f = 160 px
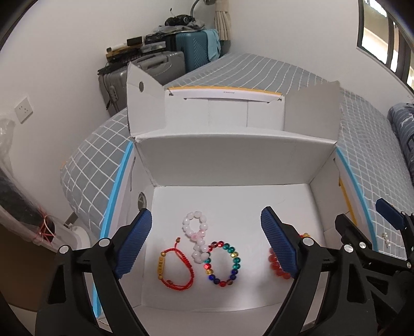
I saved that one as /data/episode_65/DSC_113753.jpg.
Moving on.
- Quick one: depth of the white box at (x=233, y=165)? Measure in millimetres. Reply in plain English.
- Roughly 252 mm.
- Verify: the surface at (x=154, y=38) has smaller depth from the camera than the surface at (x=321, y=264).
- no
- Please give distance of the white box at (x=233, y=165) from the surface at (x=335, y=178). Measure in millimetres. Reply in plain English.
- 189 mm
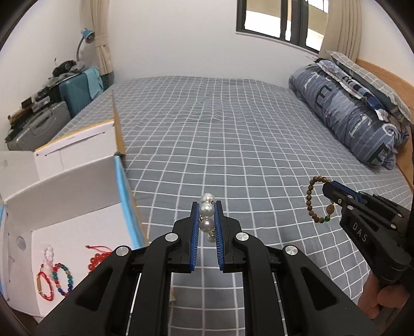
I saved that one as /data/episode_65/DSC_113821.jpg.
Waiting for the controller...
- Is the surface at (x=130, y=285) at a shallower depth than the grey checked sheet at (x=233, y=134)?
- yes
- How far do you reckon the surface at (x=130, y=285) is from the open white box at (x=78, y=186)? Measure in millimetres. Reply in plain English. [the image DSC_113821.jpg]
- 268 mm
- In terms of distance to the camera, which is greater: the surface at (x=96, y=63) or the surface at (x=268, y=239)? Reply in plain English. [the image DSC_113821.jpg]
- The surface at (x=96, y=63) is farther.
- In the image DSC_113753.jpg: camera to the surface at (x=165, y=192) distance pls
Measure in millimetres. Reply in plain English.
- Somewhere near 287 mm.
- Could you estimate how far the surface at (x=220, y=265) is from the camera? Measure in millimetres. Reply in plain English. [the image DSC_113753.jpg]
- Estimated at 206 mm.
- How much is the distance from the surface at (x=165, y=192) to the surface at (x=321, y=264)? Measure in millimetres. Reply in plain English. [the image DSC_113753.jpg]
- Approximately 270 mm.
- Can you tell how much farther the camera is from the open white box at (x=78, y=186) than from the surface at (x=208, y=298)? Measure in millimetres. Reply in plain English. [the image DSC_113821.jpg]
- Depth difference is 41 mm.
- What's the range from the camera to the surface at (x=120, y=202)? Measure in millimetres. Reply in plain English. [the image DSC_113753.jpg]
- It's roughly 158 mm from the lens.
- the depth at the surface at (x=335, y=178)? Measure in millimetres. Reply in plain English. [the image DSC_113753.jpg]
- Approximately 207 mm.
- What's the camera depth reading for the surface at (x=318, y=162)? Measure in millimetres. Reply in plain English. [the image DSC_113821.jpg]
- About 453 mm.
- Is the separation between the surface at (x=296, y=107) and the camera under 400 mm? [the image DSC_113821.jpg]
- no
